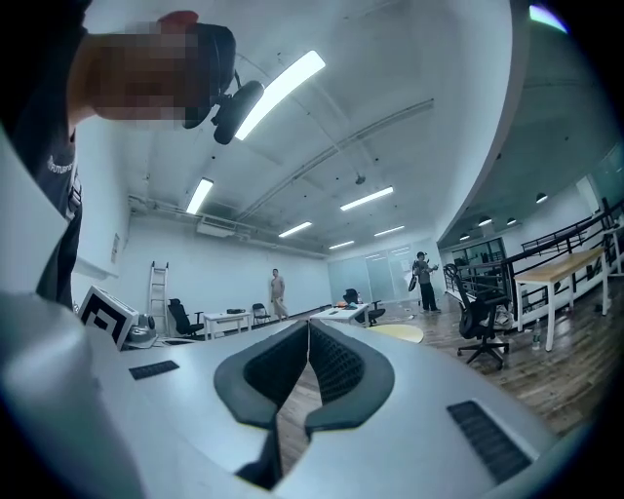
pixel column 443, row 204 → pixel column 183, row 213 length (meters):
6.94
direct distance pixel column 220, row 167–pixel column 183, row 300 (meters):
3.41
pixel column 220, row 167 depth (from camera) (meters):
2.41
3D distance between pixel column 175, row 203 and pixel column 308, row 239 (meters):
5.32
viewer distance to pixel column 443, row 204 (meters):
3.10
